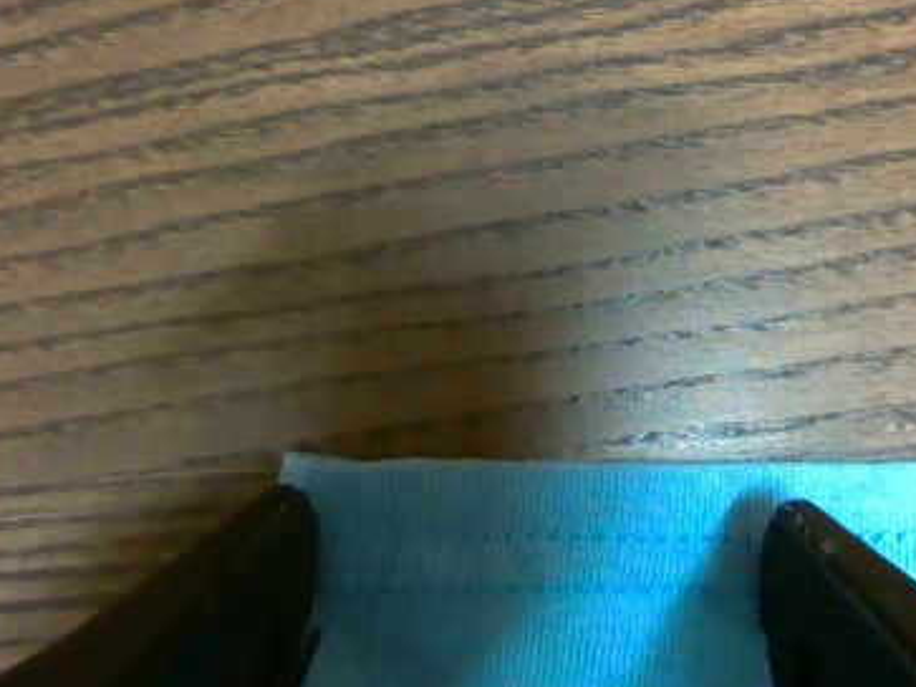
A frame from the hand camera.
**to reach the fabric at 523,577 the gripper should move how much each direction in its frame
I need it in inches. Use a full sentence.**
The arm brings its fingertips to the fabric at 523,577 by translating the gripper 0.1 inches to the left, 0.3 inches down and 0.0 inches forward.

